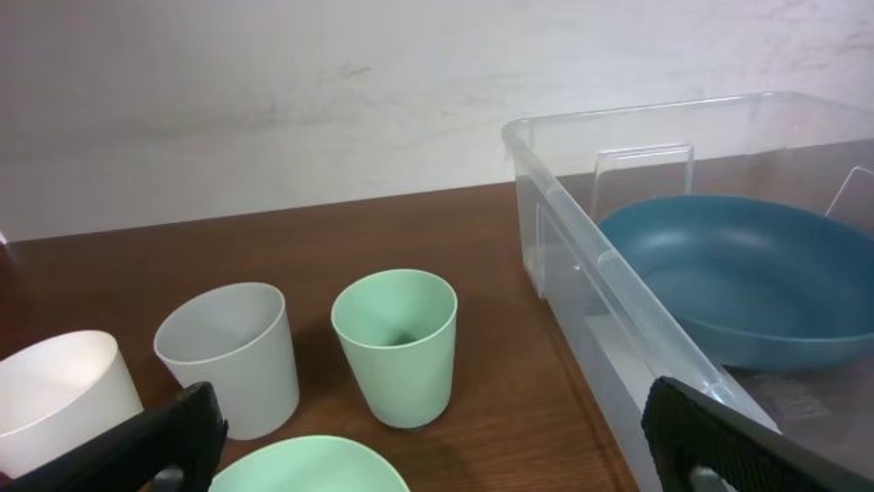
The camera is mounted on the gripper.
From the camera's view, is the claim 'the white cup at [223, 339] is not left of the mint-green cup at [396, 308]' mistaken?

yes

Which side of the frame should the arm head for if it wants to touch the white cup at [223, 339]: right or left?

left

